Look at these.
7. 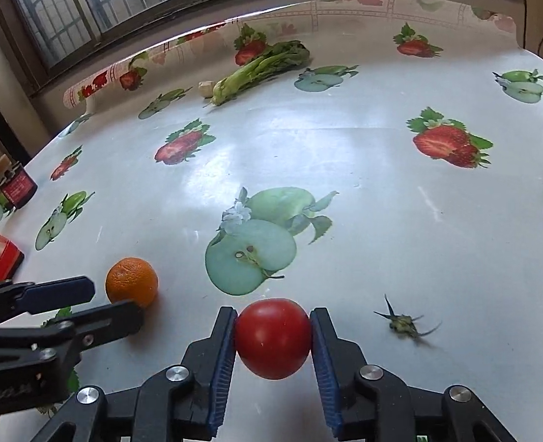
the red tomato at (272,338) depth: 100 millimeters.
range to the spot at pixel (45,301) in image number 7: 151 millimeters.
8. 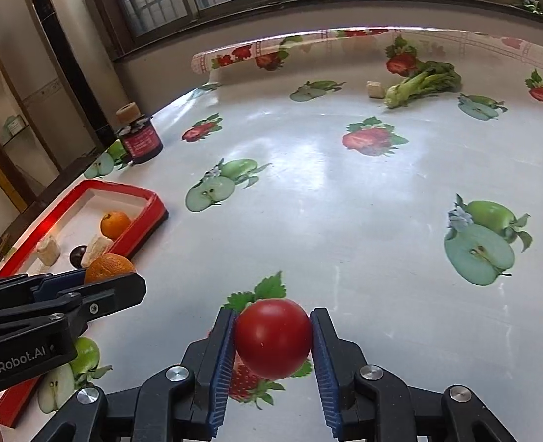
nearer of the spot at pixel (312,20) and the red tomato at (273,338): The red tomato at (273,338).
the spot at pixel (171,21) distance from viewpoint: 1540 millimeters.
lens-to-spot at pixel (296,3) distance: 1080 millimeters.
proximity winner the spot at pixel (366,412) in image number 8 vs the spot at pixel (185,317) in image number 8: The spot at pixel (366,412) in image number 8.
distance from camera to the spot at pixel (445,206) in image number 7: 176 millimeters.
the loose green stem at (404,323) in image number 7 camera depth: 135 millimeters.
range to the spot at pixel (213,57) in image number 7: 480 millimeters.
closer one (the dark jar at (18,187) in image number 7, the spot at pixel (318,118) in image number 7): The spot at pixel (318,118) in image number 7.
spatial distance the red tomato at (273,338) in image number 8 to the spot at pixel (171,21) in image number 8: 2046 millimeters.
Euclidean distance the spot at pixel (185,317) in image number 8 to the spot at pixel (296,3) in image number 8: 1357 millimeters.
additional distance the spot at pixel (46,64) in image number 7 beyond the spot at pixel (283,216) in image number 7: 1294 millimeters.
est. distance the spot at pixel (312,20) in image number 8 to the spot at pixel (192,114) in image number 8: 954 millimeters.
